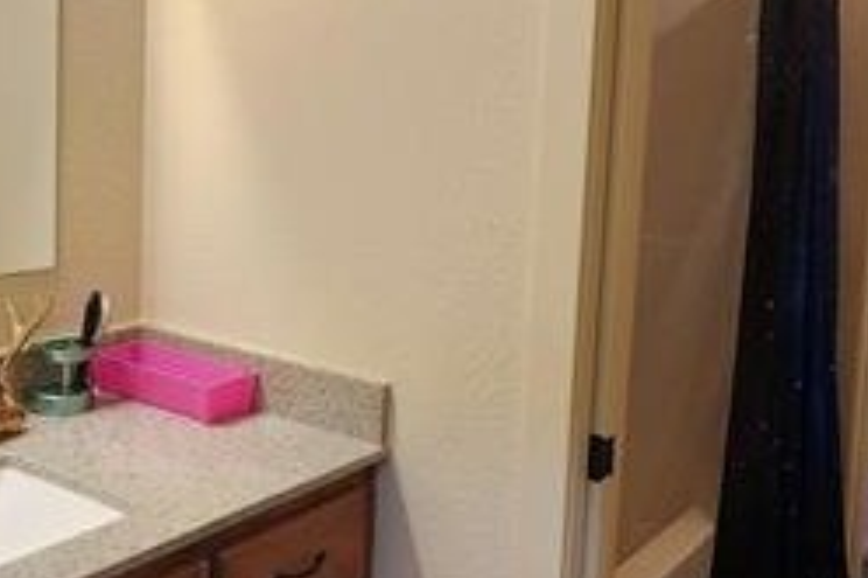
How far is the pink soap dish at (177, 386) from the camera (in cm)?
194.5
